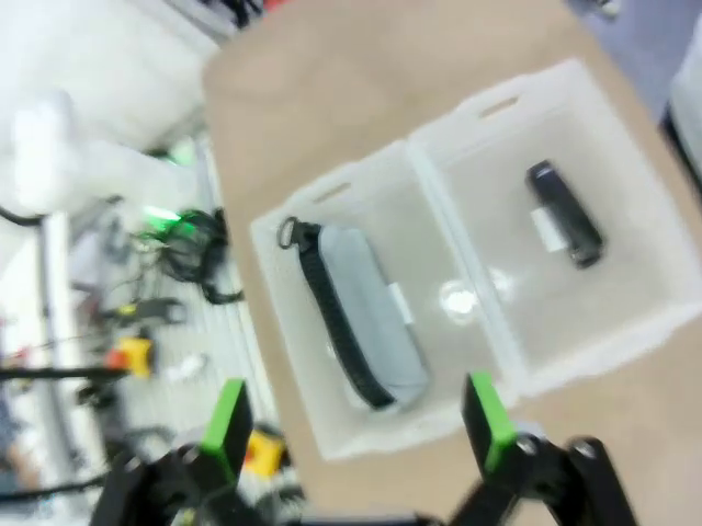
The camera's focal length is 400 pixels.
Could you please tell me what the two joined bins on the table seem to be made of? Translucent plastic
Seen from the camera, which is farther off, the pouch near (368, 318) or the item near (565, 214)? The pouch
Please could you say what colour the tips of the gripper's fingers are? Bright green and black
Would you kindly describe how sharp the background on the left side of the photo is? Blurry and out of focus
